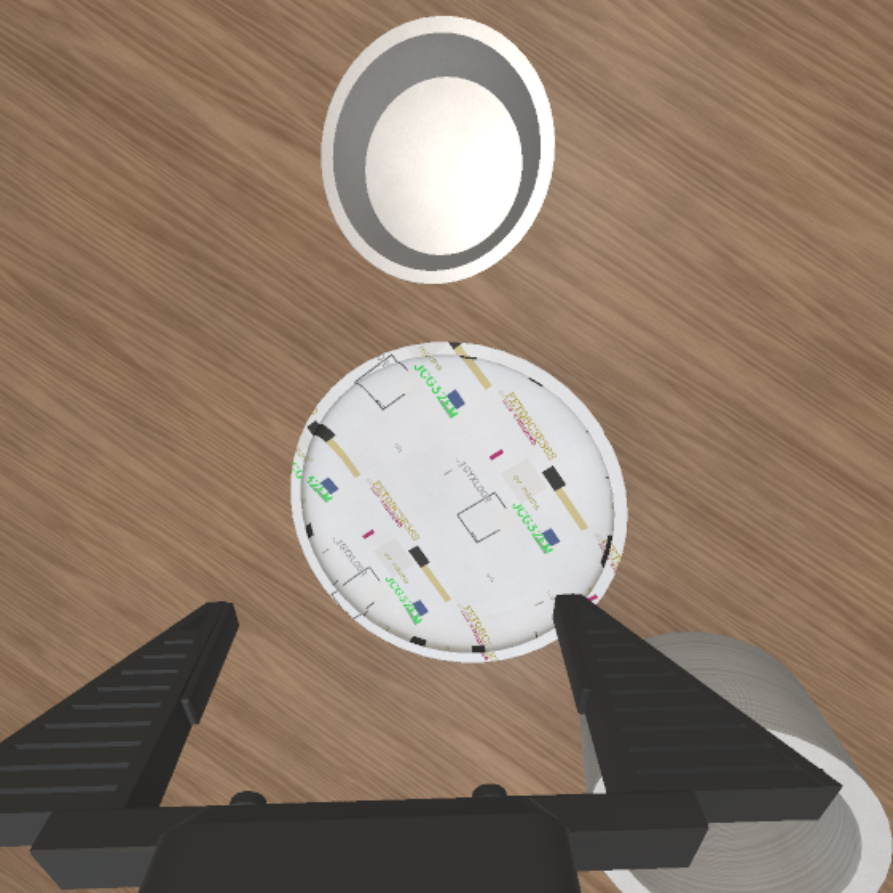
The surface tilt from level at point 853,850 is 88°.
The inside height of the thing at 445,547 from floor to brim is 0.8cm.
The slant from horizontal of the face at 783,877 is 90°.
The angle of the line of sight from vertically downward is 19°.
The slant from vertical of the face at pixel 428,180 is 90°.
